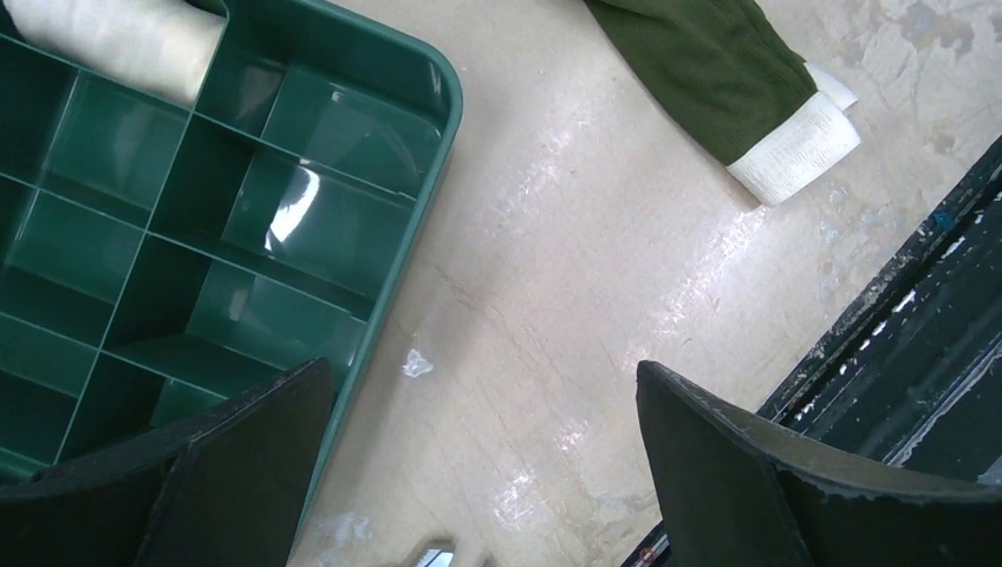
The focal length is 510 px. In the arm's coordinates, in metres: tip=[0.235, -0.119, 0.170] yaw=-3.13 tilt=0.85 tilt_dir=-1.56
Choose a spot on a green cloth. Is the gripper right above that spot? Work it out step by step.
Green cloth: pixel (724, 77)
Going straight down, the gripper lands at: (493, 328)
Gap right in the image ≈ 0.130 m
Gap up in the image ≈ 0.144 m
Image right, in the arm's axes = (cos(yaw), sin(yaw)) = (cos(-3.13), sin(-3.13)) = (-1.000, -0.012)
Image up, in the arm's axes = (-sin(yaw), cos(yaw)) = (0.012, -1.000)
Move = gap right × image right + gap up × image up = 0.130 × (-1.000, -0.012) + 0.144 × (0.012, -1.000) = (-0.128, -0.146) m
Target = tip + move = (0.235, -0.119) + (-0.128, -0.146) = (0.107, -0.265) m
Distance to move = √((-0.128)² + (-0.146)²) = 0.194 m
Lined up (within 0.02 m)? 0.194 ≥ 0.02, so no
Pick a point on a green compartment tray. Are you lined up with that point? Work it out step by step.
Green compartment tray: pixel (210, 223)
Going straight down, the gripper lands at: (493, 328)
Gap right in the image ≈ -0.158 m
Gap up in the image ≈ 0.059 m
Image right, in the arm's axes = (cos(yaw), sin(yaw)) = (cos(-3.13), sin(-3.13)) = (-1.000, -0.012)
Image up, in the arm's axes = (-sin(yaw), cos(yaw)) = (0.012, -1.000)
Move = gap right × image right + gap up × image up = -0.158 × (-1.000, -0.012) + 0.059 × (0.012, -1.000) = (0.159, -0.057) m
Target = tip + move = (0.235, -0.119) + (0.159, -0.057) = (0.394, -0.176) m
Distance to move = √(0.159² + (-0.057)²) = 0.169 m
Lined up (within 0.02 m)? 0.169 ≥ 0.02, so no
